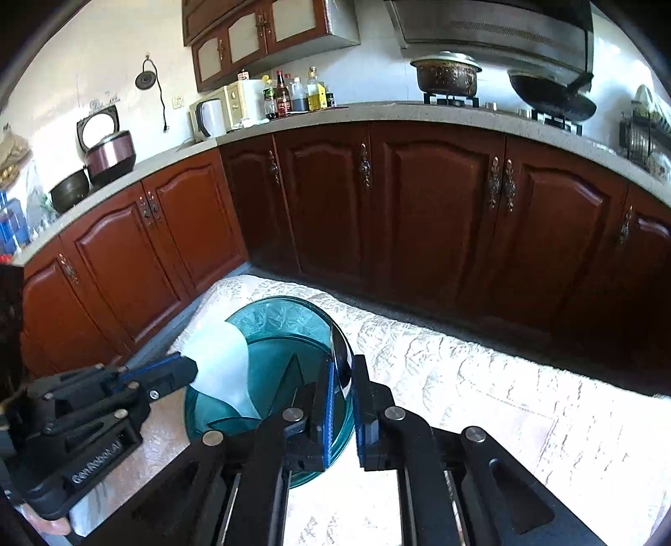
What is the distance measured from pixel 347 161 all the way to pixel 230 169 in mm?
651

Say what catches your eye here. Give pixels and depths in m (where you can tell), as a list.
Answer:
- white plastic utensil (222,360): 0.161 m
- teal glass bowl (285,300)
- metal spoon (341,353): 0.127 m
- cloth (482,378): 0.208 m

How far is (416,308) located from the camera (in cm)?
99.6

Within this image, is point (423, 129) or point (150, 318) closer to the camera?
point (423, 129)

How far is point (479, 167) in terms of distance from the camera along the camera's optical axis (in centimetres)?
55.9

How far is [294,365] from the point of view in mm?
183

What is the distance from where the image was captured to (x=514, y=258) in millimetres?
645

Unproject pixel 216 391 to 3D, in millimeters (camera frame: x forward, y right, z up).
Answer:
(158, -85, -64)

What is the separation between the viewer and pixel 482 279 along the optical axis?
0.756 metres

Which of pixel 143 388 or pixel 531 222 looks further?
pixel 531 222

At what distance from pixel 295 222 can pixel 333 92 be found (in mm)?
810

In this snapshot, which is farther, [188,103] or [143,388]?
[188,103]

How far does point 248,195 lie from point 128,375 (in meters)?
1.165

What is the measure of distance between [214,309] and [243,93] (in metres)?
1.275

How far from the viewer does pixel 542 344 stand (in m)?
0.731

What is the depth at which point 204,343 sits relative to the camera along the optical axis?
157 mm

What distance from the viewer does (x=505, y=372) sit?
0.202 metres

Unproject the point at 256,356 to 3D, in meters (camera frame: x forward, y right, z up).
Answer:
(0.185, -0.061, -0.043)
